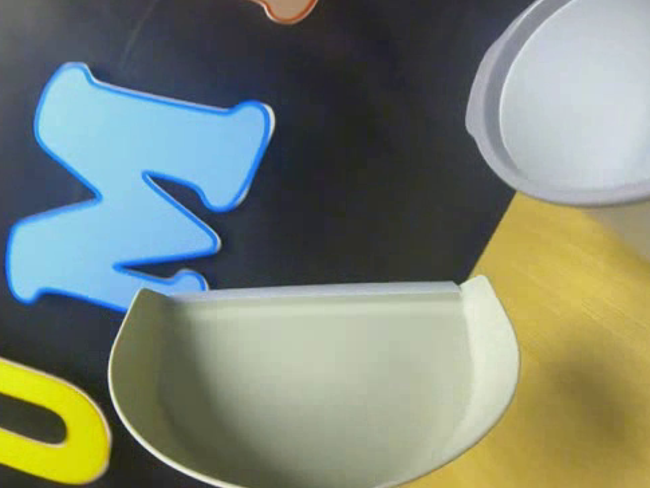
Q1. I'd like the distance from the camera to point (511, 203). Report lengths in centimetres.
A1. Estimated at 61.7 cm.

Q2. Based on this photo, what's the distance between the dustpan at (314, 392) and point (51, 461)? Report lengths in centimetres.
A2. About 63.9 cm.

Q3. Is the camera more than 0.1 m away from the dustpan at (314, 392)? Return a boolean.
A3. true

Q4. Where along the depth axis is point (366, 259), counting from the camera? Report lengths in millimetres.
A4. About 590 mm from the camera.

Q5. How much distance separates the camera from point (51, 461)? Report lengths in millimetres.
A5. 504 mm from the camera.

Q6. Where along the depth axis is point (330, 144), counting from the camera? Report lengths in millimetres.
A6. It's roughly 546 mm from the lens.

